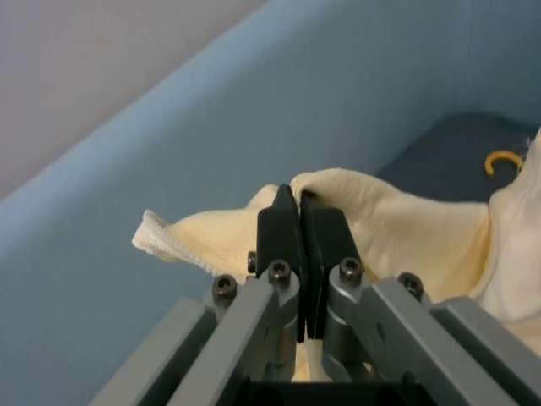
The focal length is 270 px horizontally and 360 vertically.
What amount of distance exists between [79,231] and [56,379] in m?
0.269

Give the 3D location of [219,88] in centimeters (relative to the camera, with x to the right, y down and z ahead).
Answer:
(-8.6, -15.5, 49.2)

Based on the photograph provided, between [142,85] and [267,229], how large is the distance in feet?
1.809

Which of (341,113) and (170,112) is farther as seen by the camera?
(341,113)

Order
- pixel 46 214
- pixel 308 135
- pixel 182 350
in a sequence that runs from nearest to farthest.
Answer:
pixel 182 350 → pixel 46 214 → pixel 308 135

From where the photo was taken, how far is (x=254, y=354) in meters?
0.069

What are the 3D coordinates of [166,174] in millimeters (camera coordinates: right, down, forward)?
(-184, -40, 503)

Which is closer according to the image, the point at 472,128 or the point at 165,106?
the point at 165,106

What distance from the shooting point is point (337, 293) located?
0.089 m

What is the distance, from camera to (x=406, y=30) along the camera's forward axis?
1.935ft

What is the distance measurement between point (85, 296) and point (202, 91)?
36.7cm

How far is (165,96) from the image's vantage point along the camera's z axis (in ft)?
1.622

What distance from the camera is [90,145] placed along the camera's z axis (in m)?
0.487

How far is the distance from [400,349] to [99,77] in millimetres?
613

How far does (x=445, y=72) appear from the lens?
2.218 ft

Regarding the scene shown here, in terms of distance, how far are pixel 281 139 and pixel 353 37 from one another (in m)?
0.209

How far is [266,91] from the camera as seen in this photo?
0.521 metres

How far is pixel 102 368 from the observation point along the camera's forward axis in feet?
1.957

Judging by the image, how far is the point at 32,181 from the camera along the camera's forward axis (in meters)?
0.488

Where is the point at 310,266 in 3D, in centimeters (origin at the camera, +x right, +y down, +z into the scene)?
(1.6, 1.8, 10.4)

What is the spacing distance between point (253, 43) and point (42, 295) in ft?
1.677

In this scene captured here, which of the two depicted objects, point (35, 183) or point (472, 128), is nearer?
point (35, 183)

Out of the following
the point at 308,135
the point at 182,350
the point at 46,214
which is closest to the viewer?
the point at 182,350
